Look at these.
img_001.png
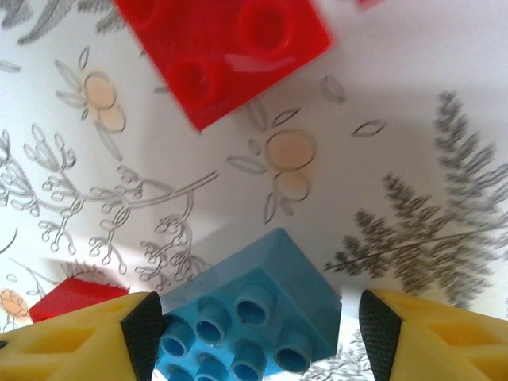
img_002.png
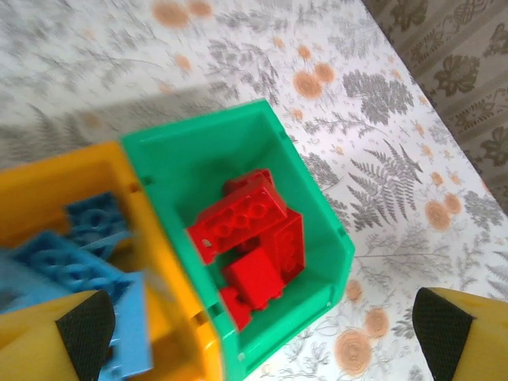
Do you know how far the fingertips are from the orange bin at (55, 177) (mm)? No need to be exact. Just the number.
151
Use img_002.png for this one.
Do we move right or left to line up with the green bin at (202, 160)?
left
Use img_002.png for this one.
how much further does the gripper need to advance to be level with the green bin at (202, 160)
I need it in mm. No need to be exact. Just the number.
186
